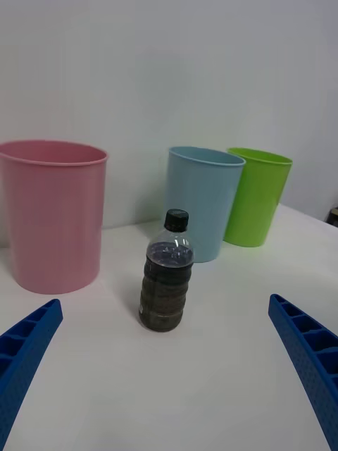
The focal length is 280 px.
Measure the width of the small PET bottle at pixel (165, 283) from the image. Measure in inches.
2.6 in.
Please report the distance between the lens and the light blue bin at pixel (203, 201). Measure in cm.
54.6 cm.
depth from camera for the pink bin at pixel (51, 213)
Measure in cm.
39.4 cm.
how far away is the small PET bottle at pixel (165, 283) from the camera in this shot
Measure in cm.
37.6 cm.
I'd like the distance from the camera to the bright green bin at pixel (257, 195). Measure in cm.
64.9 cm.
